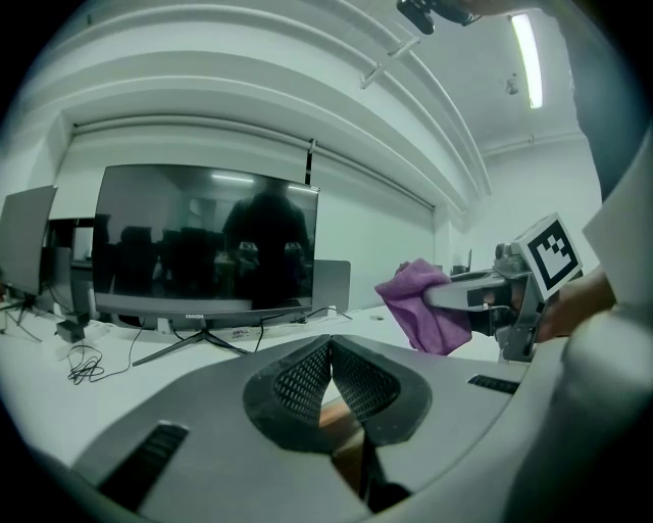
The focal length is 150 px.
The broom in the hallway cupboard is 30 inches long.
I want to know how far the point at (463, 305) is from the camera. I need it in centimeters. approximately 14 cm
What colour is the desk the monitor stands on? The desk is white.
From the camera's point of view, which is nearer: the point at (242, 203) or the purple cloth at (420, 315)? the purple cloth at (420, 315)
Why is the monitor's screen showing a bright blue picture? It isn't; the screen is dark and only shows reflections.
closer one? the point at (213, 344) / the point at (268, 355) the point at (268, 355)
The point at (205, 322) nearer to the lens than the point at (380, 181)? yes
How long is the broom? 30 inches
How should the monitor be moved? Hold its frame, not the screen.
